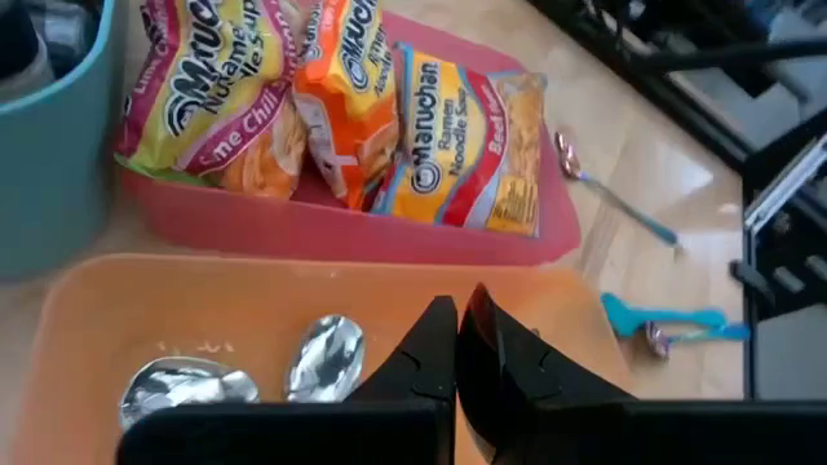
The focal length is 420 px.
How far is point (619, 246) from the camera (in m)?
0.39
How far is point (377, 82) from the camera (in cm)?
23.4
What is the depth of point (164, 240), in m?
0.22
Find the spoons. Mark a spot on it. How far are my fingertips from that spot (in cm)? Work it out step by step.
Where the fingertips would meet: pixel (455, 310), depth ≈ 11.0 cm
Spoons: pixel (324, 355), depth ≈ 20.6 cm
Ahead = object depth - fingertip depth = 20.6 - 11.0 = 9.6 cm
Right of the fingertips ≈ -5.5 cm
Down from the fingertips ≈ 4.0 cm
Distance = √(ahead² + right² + down²) = √(9.6² + (-5.5)² + 4.0²) = 11.8 cm
